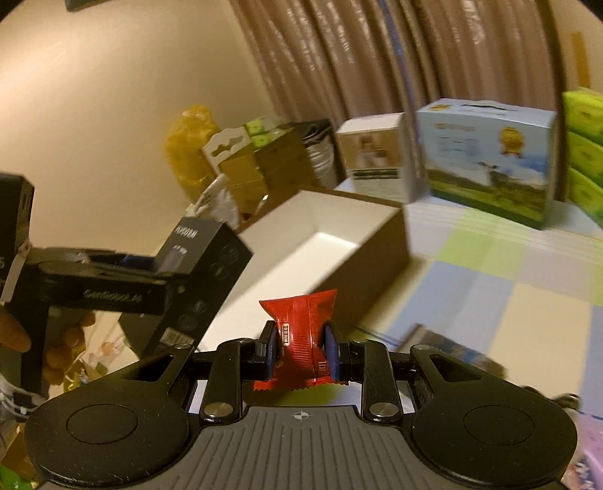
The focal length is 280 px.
* **measured depth of the red snack packet located at (300,336) (m):** 0.127
* **the spot at pixel (251,163) farther than the open box located at (369,260) by (m):** 0.831
* **est. distance the spot at pixel (389,138) to the spot at pixel (427,375) (m):** 0.537
* **measured distance the spot at pixel (249,109) to the open box located at (369,260) (m):** 1.867
